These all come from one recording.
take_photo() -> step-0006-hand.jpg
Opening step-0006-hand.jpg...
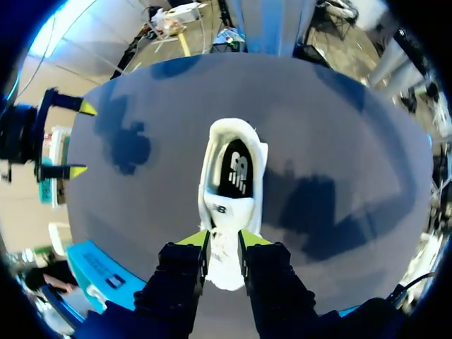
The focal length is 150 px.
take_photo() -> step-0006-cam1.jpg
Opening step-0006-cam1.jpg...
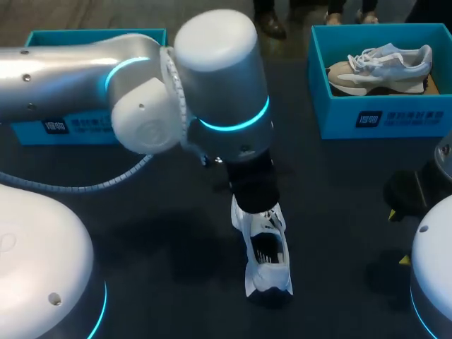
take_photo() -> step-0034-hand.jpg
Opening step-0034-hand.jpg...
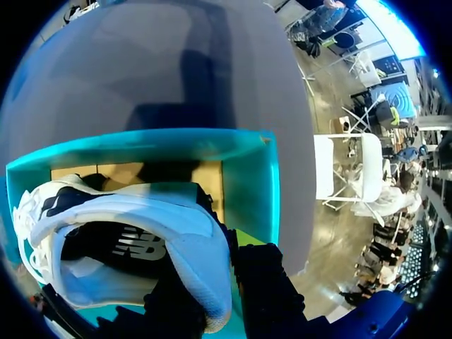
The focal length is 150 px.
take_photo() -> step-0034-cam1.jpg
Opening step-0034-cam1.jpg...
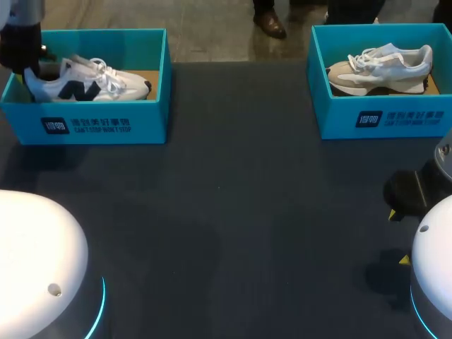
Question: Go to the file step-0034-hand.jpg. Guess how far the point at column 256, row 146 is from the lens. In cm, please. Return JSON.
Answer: {"answer_cm": 12.4}

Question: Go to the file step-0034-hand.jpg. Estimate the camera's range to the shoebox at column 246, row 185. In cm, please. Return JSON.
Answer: {"answer_cm": 15.5}

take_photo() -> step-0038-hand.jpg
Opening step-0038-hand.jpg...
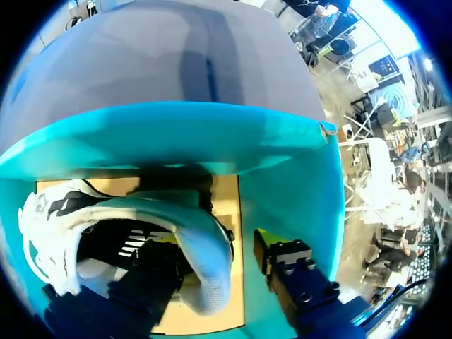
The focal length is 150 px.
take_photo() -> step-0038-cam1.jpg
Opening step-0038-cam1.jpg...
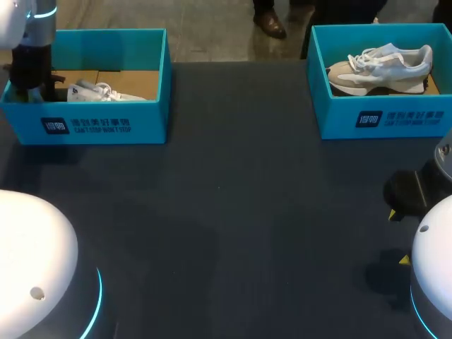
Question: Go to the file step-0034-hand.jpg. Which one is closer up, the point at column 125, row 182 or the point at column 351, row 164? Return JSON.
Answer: {"answer": "point at column 125, row 182"}

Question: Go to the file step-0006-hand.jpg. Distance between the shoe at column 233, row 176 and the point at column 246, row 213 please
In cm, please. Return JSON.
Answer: {"answer_cm": 7.9}

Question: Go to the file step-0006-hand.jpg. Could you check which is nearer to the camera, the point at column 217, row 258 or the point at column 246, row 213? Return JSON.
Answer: {"answer": "point at column 246, row 213"}

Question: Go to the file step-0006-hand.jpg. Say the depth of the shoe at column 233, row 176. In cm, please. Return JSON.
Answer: {"answer_cm": 22.7}

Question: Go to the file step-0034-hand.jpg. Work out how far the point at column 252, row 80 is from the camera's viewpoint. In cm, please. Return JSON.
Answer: {"answer_cm": 26.2}

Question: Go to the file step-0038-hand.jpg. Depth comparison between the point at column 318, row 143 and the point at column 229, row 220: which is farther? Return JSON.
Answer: {"answer": "point at column 229, row 220"}

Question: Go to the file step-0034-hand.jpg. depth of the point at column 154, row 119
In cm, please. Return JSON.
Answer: {"answer_cm": 21.2}

